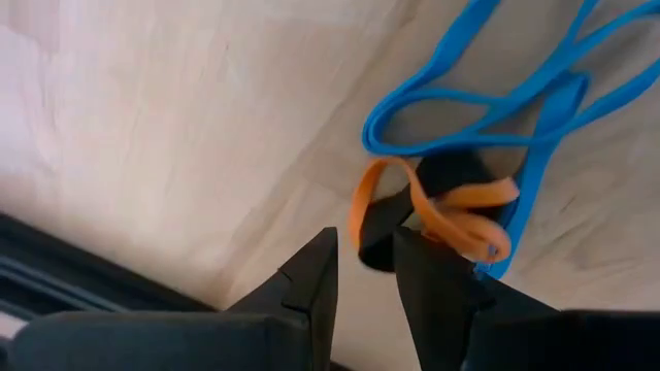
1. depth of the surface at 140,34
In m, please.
Estimated at 0.10 meters.
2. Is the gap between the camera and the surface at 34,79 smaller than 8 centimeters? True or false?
False
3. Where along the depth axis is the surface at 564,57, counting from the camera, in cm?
Looks like 9 centimeters.
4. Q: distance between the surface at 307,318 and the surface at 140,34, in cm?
Roughly 10 centimeters.
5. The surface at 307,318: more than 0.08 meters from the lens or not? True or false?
False
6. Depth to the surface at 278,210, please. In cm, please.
Somewhere near 14 centimeters.
